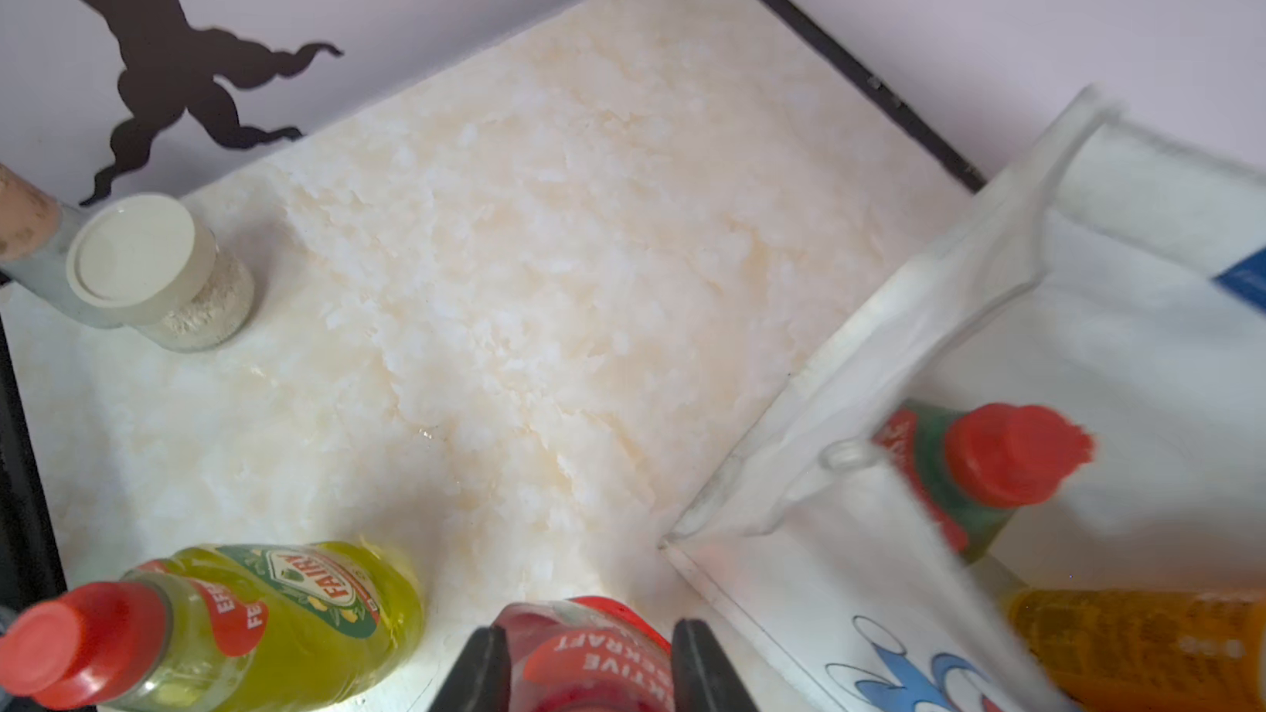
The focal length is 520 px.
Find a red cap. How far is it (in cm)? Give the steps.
Position in the image: (78, 649)
Endpoints: (60, 596), (96, 702)
Size in the image = √((96 - 60)² + (702 - 596)²) = 112 px
Physical size ≈ 2.9 cm
Distance from the camera = focal length · physical size / size in the image = 520 · 2.9 / 112 = 13.5 cm
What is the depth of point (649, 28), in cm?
50.4
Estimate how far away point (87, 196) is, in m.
0.447
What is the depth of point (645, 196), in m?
0.433
